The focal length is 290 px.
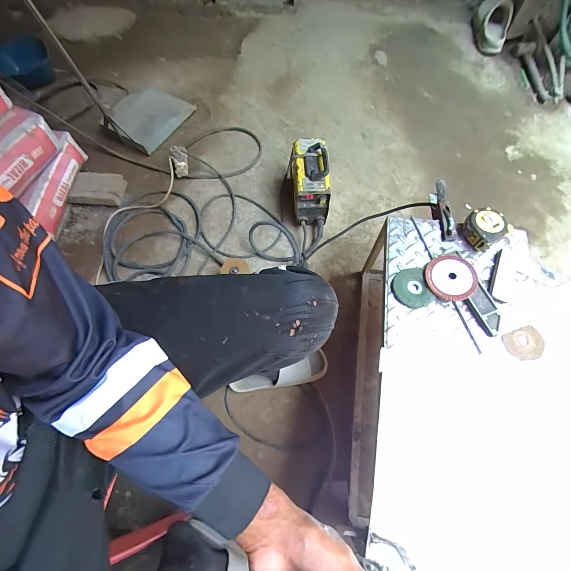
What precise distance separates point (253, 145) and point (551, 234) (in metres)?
1.094

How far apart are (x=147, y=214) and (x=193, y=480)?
0.940m

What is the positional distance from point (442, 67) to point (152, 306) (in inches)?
56.99

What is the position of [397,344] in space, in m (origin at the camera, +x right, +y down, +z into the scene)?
(0.215, 0.114, 0.563)

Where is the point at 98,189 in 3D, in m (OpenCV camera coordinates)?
(-0.638, -0.326, 1.001)

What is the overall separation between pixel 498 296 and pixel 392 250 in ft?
0.732

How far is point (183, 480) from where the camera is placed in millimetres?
274

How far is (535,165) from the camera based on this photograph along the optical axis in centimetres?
109.6

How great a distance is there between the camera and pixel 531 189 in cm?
104.8

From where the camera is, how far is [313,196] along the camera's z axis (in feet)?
2.909

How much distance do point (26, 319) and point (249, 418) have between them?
2.175ft

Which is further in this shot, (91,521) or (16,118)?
(16,118)

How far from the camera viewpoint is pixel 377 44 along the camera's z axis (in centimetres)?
142.1

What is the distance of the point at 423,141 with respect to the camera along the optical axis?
1270 mm

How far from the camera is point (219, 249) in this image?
97.4 centimetres

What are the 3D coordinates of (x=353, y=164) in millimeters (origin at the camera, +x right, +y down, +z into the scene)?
(266, -471, 1145)

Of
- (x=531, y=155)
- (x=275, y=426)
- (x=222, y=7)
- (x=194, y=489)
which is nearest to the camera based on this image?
(x=194, y=489)

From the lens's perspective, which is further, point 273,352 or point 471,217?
point 471,217

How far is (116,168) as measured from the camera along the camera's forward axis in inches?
44.08

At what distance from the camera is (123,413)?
27.4 centimetres

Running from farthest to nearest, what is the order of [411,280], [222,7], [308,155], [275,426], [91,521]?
[222,7]
[308,155]
[275,426]
[411,280]
[91,521]

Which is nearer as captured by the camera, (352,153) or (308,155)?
(308,155)

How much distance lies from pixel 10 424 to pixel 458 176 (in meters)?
1.345
